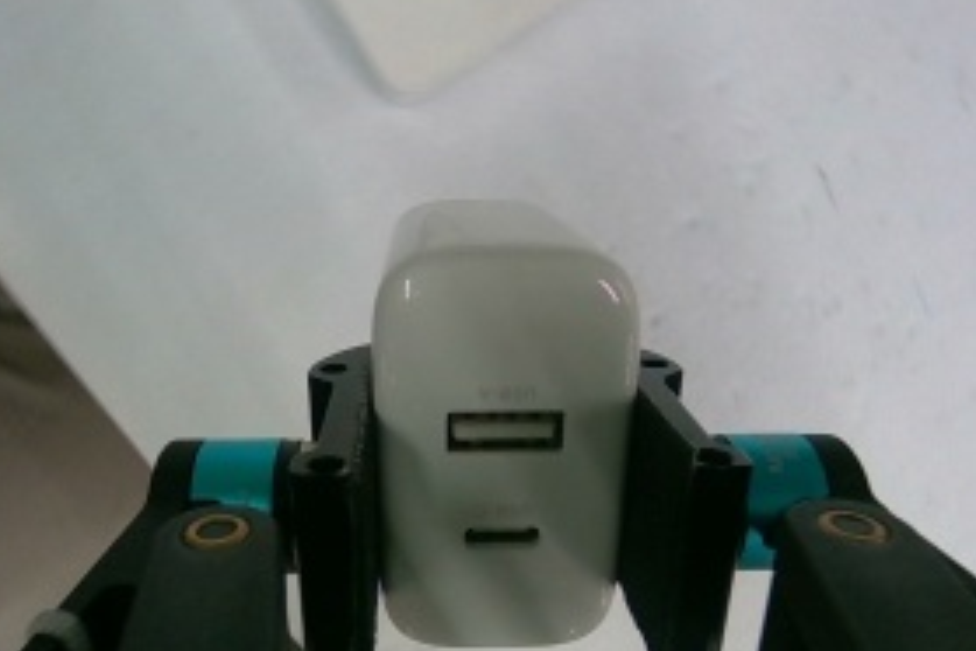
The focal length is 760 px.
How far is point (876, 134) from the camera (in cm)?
23.9
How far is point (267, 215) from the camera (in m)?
0.24
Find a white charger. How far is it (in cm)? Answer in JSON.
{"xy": [508, 313], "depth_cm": 8.8}
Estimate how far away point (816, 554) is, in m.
0.07
